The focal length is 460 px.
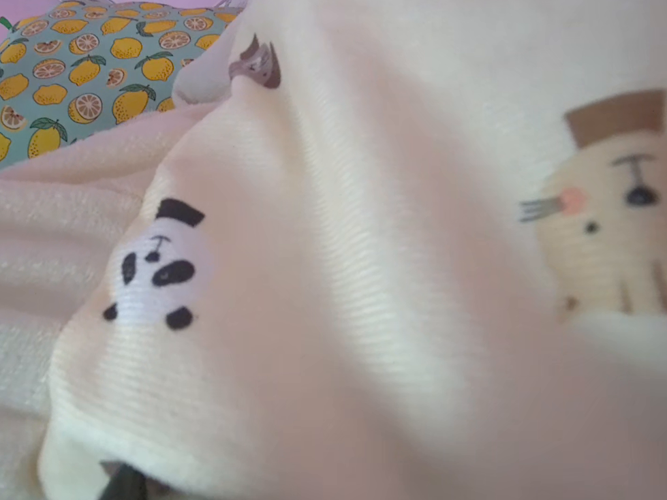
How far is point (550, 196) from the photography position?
0.079m

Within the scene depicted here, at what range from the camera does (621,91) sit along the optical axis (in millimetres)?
77

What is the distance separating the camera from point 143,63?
260mm

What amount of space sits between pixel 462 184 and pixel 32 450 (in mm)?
108

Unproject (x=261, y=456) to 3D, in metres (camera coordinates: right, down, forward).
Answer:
(-0.012, 0.030, 0.072)

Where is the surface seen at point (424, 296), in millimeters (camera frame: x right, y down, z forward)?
(13, 7, 77)

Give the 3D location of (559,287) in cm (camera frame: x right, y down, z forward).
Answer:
(3.1, 0.5, 7.8)

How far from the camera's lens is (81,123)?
232mm

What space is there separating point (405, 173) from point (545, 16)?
0.100 ft

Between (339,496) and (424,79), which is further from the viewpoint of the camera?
(424,79)

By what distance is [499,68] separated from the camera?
0.280 ft

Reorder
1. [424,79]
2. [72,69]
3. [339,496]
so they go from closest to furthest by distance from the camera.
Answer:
[339,496] → [424,79] → [72,69]

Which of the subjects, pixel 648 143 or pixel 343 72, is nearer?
pixel 648 143

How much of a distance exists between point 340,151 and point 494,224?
30mm

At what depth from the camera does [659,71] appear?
0.077 metres

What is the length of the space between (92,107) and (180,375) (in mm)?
218

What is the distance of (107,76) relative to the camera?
0.823 ft

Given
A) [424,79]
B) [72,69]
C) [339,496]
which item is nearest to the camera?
[339,496]

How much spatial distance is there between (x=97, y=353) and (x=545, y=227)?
3.21 inches

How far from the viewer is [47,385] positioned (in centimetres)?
9.6

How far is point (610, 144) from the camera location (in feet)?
0.252

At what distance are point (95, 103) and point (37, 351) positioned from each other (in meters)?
0.190
